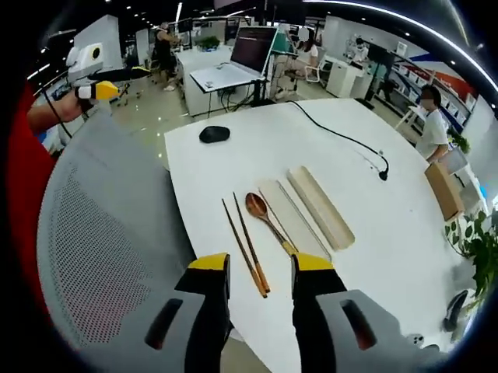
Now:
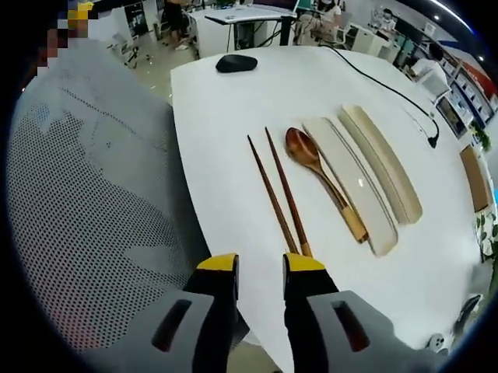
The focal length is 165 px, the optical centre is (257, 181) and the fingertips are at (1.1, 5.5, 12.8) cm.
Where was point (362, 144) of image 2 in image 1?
[302, 196]
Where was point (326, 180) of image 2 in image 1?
[271, 226]
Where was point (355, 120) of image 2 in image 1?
[298, 179]
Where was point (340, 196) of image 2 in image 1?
[280, 234]
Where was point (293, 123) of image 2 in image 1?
[252, 187]
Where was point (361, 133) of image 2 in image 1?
[301, 188]
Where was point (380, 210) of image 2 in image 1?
[313, 241]
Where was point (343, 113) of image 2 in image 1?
[290, 175]
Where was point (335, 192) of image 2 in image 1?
[277, 232]
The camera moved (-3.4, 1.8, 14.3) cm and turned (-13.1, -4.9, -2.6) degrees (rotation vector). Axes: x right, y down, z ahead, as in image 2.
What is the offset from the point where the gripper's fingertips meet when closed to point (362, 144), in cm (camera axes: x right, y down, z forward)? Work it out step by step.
In image 1: (302, 196)
Lens distortion: too large to triangulate
Depth by eye ≈ 23.3 cm
Right of the camera ≈ 17.8 cm
Down from the camera ≈ -6.2 cm
Offset = (right, down, depth) - fingertips = (17.8, -6.2, 23.3) - (1.1, 5.5, 12.8) = (16.7, -11.7, 10.5) cm
Would the fingertips close on that exact spot? no
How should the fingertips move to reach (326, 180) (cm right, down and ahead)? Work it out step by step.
In image 1: (271, 226)
Lens distortion: too large to triangulate
Depth by eye ≈ 20.3 cm
Right of the camera ≈ 9.1 cm
Down from the camera ≈ -0.1 cm
Offset = (right, down, depth) - fingertips = (9.1, -0.1, 20.3) - (1.1, 5.5, 12.8) = (8.0, -5.6, 7.5) cm
Would the fingertips close on that exact spot? no
